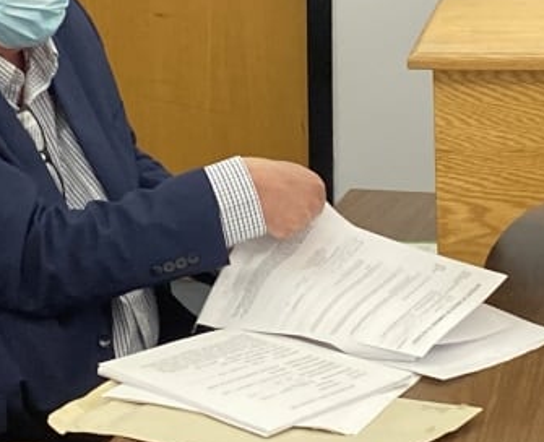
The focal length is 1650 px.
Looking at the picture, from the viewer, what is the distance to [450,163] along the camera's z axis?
1596 millimetres

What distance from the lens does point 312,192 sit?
163 centimetres

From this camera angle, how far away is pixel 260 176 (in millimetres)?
1615

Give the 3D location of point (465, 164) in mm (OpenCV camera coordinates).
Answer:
(185, -54, 1595)

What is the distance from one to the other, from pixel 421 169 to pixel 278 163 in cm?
191

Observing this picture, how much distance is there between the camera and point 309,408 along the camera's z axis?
133cm

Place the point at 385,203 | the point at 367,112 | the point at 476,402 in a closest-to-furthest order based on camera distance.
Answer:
1. the point at 476,402
2. the point at 385,203
3. the point at 367,112

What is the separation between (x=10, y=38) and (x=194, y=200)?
0.91 ft

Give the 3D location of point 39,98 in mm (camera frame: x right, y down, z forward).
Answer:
(-255, -135, 1806)

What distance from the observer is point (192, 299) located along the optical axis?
6.05ft

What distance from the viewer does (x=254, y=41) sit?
3552 mm

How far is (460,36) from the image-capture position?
1.63 meters

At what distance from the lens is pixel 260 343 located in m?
1.49

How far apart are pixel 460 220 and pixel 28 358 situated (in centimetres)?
44

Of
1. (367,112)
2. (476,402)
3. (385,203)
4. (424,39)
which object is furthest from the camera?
(367,112)

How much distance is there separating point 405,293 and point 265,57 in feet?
6.76

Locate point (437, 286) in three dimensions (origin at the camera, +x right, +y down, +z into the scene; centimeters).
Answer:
(15, 6, 155)

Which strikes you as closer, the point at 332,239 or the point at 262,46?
the point at 332,239

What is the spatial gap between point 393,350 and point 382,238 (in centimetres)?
23

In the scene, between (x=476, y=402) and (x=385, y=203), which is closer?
(x=476, y=402)

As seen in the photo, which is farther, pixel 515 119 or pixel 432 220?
pixel 432 220

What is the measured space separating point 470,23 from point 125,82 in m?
2.06

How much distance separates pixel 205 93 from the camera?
3.62 m
